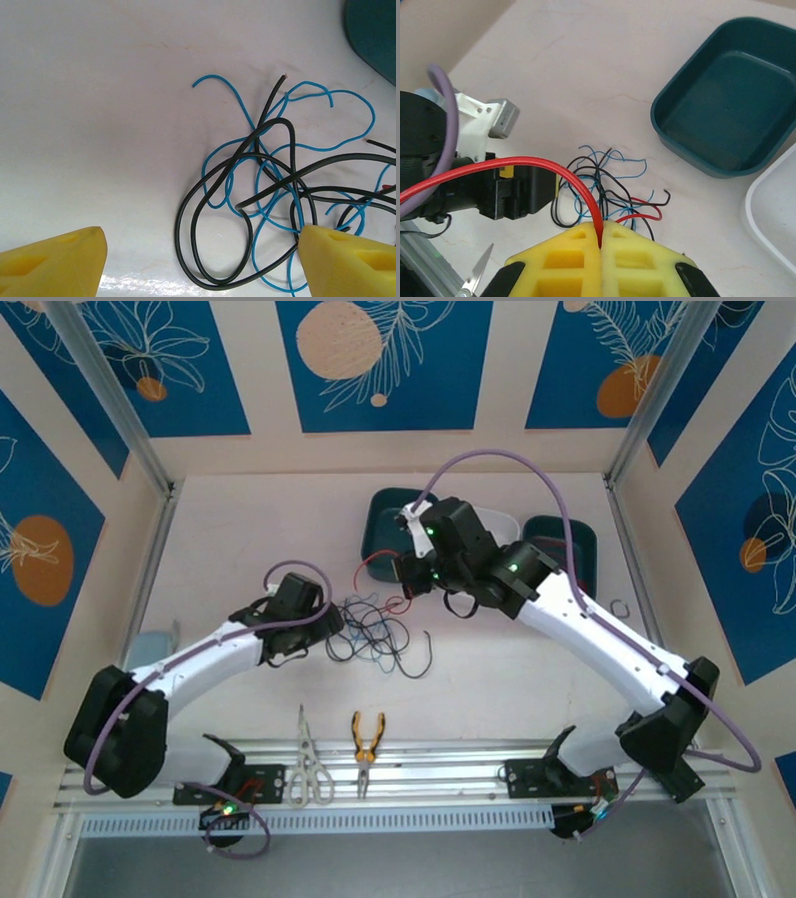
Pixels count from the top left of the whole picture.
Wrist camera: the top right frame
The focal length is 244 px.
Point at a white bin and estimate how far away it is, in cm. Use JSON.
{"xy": [774, 210], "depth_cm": 32.2}
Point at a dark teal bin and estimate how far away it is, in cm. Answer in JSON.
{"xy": [728, 117], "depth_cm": 38.3}
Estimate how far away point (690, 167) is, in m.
0.371
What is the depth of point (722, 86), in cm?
40.3
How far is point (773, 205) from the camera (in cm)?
32.5
